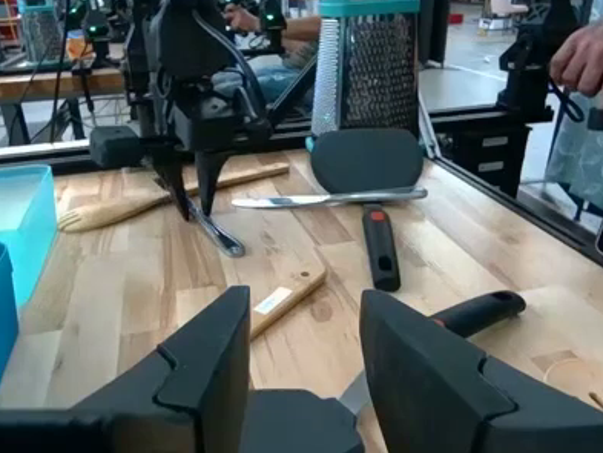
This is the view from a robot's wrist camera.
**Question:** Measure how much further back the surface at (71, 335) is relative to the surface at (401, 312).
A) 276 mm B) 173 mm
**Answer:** A)

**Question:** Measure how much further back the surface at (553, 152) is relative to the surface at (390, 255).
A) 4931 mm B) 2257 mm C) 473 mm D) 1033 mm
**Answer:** B)

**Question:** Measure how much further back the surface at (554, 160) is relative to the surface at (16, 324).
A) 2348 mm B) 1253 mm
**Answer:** A)

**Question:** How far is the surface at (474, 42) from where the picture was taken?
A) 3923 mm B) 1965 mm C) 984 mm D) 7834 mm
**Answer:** A)

